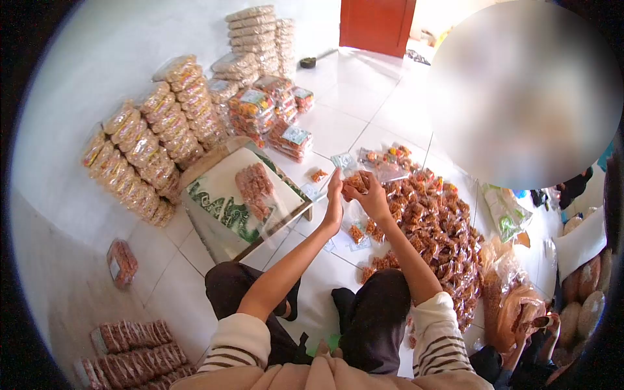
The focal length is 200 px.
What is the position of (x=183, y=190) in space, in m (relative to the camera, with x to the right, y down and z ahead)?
(-0.534, -0.050, 0.685)

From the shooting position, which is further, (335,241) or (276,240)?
(335,241)

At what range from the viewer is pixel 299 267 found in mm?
365

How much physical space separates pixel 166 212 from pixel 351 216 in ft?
2.921

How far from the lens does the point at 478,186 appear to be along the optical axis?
915 millimetres

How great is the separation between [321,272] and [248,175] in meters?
0.455

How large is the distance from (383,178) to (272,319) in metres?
0.750

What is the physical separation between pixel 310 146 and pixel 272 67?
560mm

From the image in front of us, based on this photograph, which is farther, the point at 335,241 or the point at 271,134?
the point at 271,134

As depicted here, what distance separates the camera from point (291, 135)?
0.873 meters

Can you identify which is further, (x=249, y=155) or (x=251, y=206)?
(x=249, y=155)

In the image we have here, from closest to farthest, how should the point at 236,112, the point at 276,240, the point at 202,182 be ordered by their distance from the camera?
the point at 276,240 < the point at 202,182 < the point at 236,112

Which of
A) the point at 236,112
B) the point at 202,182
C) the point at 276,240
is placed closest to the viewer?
the point at 276,240

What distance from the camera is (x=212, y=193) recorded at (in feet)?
2.276

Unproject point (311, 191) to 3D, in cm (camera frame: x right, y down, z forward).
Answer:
(-1.5, -5.1, 89.0)

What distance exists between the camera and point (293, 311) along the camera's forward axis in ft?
2.074

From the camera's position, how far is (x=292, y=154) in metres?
0.939

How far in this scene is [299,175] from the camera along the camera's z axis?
94.6cm

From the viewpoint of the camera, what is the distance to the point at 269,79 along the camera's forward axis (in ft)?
3.005

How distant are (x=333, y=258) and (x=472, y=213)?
81.5 centimetres

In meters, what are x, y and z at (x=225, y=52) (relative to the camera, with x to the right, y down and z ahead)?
(-0.541, -0.911, 0.857)

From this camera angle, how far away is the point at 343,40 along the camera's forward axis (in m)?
1.331

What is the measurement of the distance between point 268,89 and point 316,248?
84.9 cm
